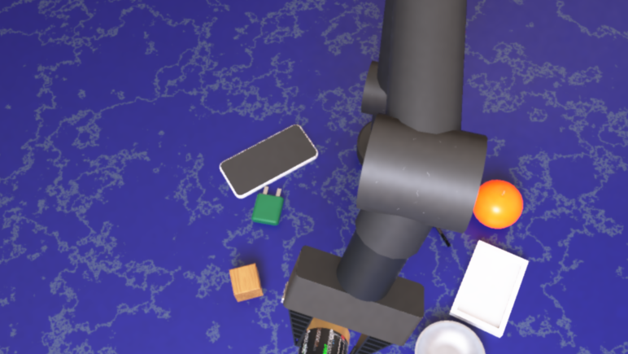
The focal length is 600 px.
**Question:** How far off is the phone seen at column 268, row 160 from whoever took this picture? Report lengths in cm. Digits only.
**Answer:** 101.5

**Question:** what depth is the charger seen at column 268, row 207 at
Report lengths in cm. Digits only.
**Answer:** 96.7

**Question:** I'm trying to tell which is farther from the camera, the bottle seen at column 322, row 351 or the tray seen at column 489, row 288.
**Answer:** tray

